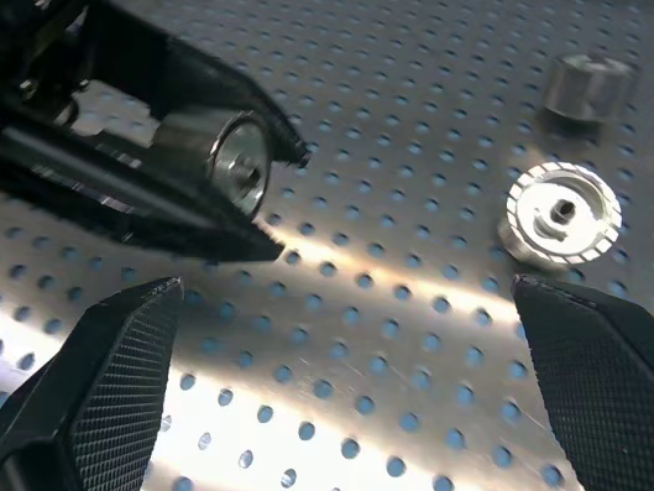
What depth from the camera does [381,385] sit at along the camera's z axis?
0.209 meters

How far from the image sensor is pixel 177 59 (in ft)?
0.489

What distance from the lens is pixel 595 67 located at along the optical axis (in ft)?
0.958

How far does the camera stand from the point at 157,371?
88 millimetres

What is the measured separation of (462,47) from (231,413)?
28.0 centimetres

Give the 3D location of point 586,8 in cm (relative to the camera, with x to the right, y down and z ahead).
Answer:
(18.9, -17.3, 36.3)

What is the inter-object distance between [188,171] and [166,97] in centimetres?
4.8

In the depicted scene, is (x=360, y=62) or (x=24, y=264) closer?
(x=24, y=264)

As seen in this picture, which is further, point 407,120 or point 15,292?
point 407,120

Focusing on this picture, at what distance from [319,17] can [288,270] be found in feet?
0.728

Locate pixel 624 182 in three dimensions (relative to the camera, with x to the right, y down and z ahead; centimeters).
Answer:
(15.9, -3.4, 27.1)

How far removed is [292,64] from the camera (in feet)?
1.082

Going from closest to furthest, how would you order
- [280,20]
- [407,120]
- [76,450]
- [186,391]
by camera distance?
1. [76,450]
2. [186,391]
3. [407,120]
4. [280,20]

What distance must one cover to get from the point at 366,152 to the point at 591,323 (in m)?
0.212

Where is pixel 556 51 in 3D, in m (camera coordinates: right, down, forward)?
(0.155, -0.131, 0.336)

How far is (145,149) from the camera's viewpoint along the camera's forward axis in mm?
126

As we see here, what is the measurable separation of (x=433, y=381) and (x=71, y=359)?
0.170 m

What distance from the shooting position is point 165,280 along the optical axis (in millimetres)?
99

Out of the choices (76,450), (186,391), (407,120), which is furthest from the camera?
(407,120)

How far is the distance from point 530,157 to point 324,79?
13.6 centimetres

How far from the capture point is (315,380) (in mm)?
209

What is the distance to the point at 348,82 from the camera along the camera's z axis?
1.041 ft

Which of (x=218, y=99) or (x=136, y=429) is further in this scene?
(x=218, y=99)
